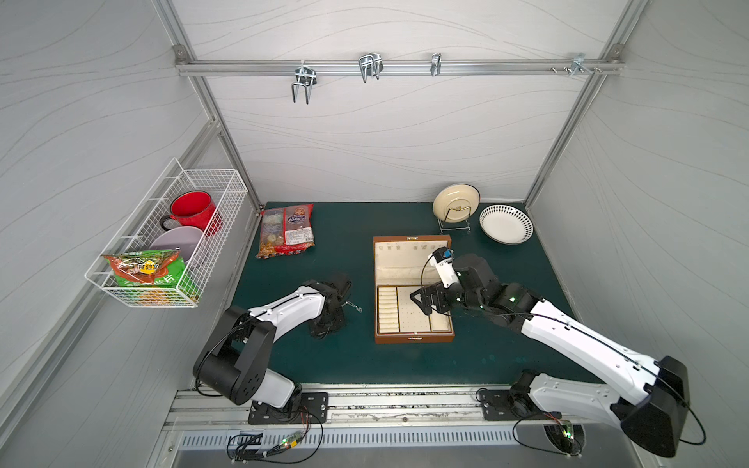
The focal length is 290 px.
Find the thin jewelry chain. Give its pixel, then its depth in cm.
(360, 310), 93.1 cm
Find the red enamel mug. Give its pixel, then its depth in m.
(195, 208), 0.666 m
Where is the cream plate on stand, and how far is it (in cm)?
(455, 203), 103.0 cm
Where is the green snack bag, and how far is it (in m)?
(161, 268), 0.542 m
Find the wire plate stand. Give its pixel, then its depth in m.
(467, 228), 1.123 m
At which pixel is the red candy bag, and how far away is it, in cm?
(286, 230), 108.3 cm
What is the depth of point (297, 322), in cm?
56.7
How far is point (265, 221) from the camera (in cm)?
112.0
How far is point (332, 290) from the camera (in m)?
0.671
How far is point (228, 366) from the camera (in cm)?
44.1
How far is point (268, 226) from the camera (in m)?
1.096
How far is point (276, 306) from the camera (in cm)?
53.0
